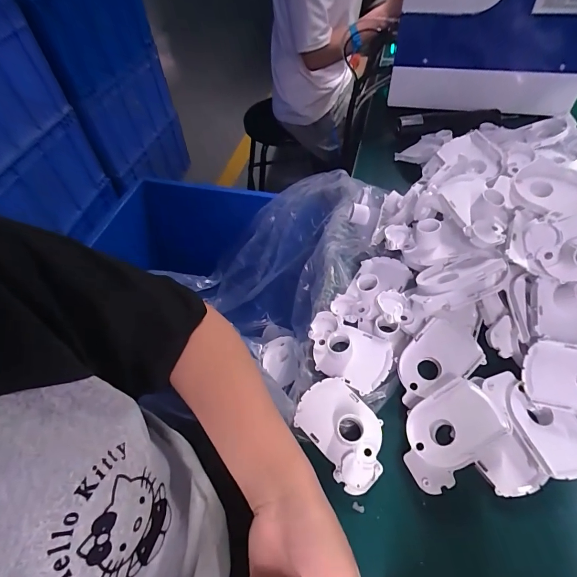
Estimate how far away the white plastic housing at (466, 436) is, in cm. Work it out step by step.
Edge pixels: (410, 472), (487, 396)
Real size ≈ 10.2 cm
Size in pixels = √((487 - 410)² + (472 - 396)²) = 108 px
Focal length ≈ 360 px
Depth = focal length · real size / size in pixels = 360 · 10.2 / 108 = 34.0 cm
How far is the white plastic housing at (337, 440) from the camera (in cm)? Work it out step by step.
Edge pixels: (311, 387), (378, 478)
Real size ≈ 11.5 cm
Size in pixels = √((378 - 311)² + (478 - 387)²) = 113 px
Depth = focal length · real size / size in pixels = 360 · 11.5 / 113 = 36.6 cm
